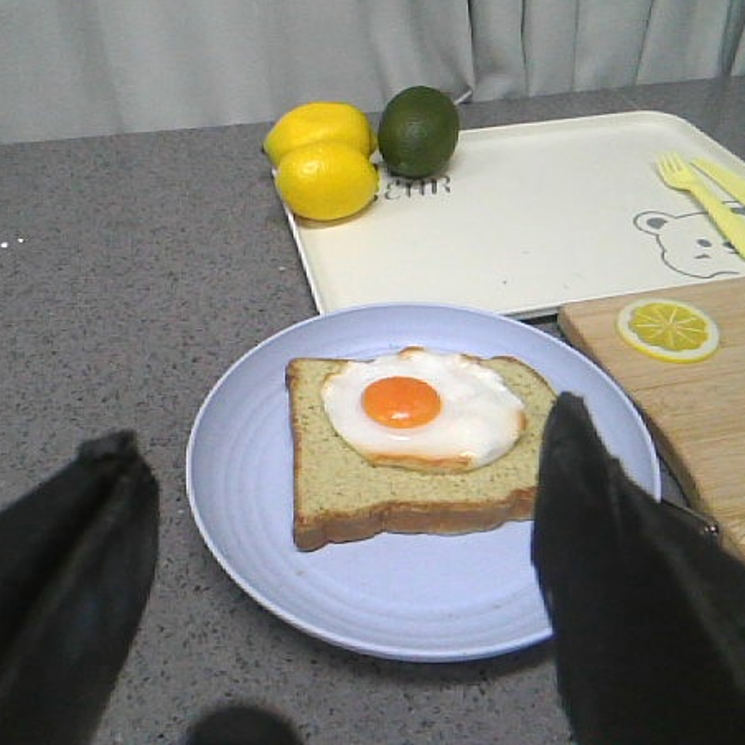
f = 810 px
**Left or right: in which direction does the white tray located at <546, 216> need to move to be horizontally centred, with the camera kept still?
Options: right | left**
left

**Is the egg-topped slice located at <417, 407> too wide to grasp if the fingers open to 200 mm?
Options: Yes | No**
No

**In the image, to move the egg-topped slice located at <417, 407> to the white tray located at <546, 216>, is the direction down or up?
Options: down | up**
up

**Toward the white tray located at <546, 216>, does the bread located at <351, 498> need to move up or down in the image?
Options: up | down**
up

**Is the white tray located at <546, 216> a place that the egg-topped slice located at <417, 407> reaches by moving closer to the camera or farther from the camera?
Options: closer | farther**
farther

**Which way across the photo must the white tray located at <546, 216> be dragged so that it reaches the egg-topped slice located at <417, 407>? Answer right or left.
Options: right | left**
left

